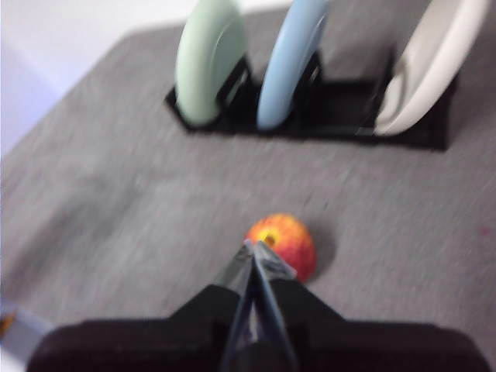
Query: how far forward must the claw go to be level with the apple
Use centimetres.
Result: 18 centimetres
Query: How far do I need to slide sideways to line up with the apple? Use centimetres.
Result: right 3 centimetres
